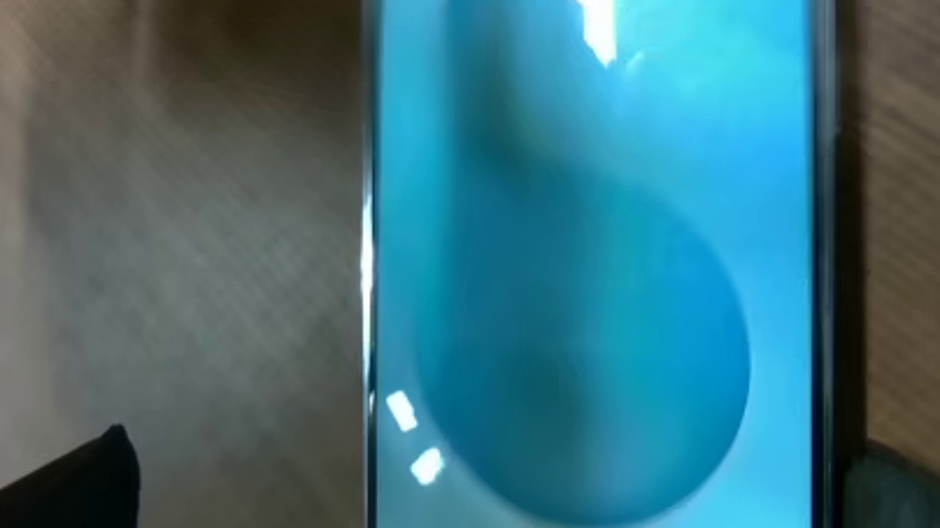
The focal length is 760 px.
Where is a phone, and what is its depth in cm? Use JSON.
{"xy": [596, 247], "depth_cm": 10.4}
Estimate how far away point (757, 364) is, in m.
0.095
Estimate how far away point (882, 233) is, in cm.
9.6
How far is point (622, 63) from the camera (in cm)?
10.3
